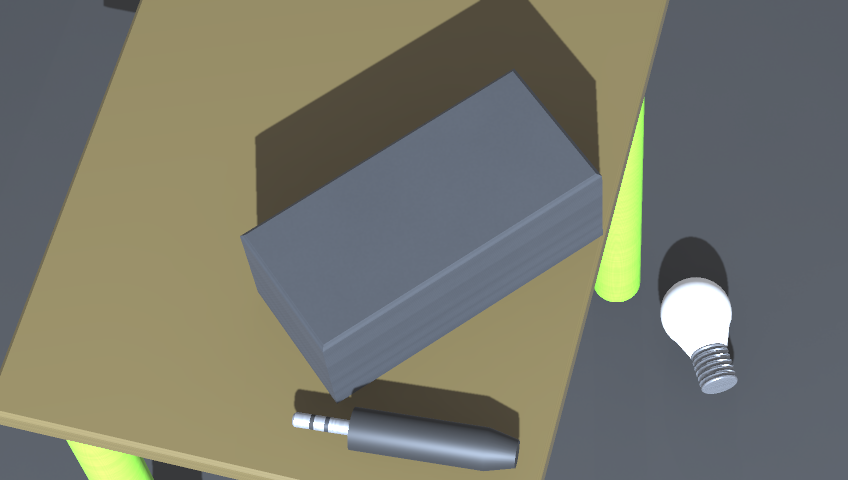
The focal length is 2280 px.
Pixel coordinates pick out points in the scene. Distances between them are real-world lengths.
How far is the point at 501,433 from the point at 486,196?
54mm

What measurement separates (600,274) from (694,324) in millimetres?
35

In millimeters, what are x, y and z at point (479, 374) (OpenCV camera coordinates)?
(13, 31, 533)

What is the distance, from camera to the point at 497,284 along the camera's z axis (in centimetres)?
53.2

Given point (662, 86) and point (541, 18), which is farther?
point (662, 86)

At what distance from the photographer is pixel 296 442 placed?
52.8cm

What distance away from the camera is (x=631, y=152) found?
644 mm

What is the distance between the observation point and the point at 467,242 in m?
0.513

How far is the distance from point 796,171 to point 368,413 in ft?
0.886

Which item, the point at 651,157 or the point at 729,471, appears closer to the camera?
the point at 729,471

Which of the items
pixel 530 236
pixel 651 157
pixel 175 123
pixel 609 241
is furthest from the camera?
pixel 651 157

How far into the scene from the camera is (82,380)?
1.770 ft

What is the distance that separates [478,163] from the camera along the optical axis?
52.2 centimetres

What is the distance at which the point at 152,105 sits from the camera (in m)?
0.573

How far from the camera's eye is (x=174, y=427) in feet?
1.746

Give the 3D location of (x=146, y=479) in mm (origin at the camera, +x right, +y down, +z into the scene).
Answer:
(-74, 64, 608)

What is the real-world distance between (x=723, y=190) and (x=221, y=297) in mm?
248

